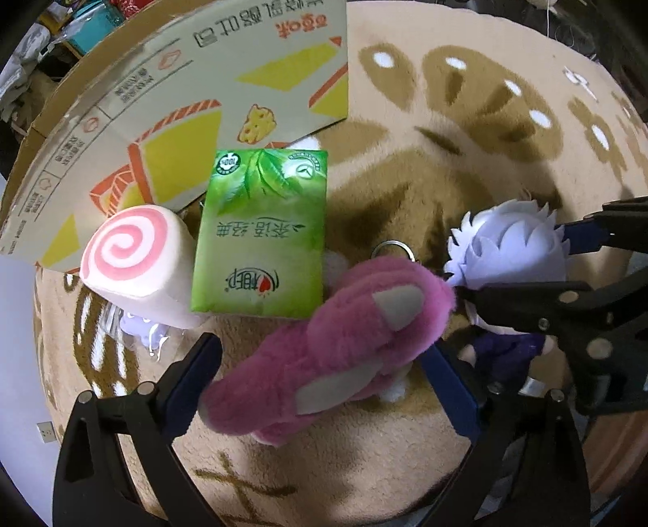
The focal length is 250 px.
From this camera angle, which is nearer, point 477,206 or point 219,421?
point 219,421

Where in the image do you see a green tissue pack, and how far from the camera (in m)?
(259, 235), 0.097 m

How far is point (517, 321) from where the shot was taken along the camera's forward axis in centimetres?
6.3

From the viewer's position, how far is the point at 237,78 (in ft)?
0.29

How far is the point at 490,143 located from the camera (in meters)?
0.14

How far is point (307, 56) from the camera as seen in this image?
0.09 m

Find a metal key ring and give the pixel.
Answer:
[391, 245]

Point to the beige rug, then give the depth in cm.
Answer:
(486,162), 14.0 cm

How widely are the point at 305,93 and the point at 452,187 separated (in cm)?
10.8

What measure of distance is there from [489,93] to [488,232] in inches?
6.78

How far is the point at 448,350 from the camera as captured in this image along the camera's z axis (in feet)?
0.29

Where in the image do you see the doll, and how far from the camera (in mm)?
[510,247], 87 mm

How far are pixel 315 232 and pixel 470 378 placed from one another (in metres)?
0.08

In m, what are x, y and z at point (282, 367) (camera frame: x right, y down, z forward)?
(-0.014, 0.038, 0.087)

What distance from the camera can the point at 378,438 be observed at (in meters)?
0.12

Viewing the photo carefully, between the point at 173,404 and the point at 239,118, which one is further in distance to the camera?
the point at 239,118

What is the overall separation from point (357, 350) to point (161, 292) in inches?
3.54

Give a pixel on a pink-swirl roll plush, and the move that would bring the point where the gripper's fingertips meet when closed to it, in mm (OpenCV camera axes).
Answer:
[134,264], offset (-92, -35, -32)

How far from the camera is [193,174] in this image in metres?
0.13

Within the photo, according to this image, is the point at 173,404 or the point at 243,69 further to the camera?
the point at 243,69

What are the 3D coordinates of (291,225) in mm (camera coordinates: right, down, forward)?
(-11, -16, 98)

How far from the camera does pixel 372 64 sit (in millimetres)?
171

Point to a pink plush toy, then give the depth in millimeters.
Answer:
[336,349], 82 millimeters
